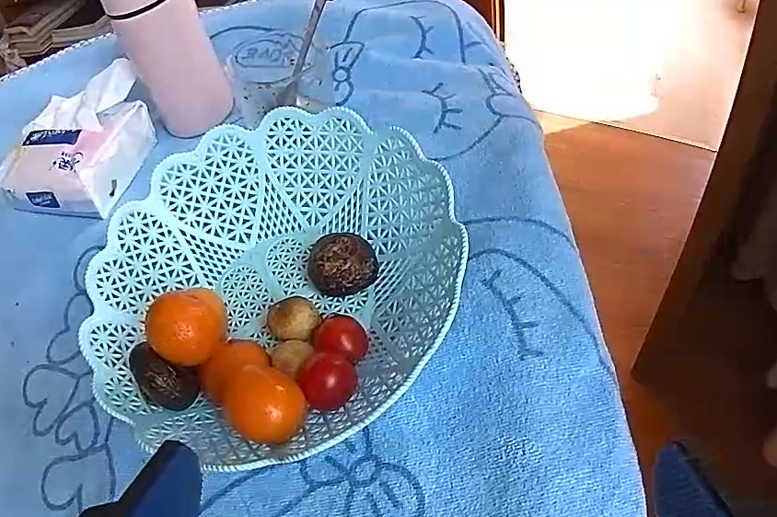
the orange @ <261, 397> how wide 3.8 cm wide.
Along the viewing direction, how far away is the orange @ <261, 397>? Looks like 24.2 cm.
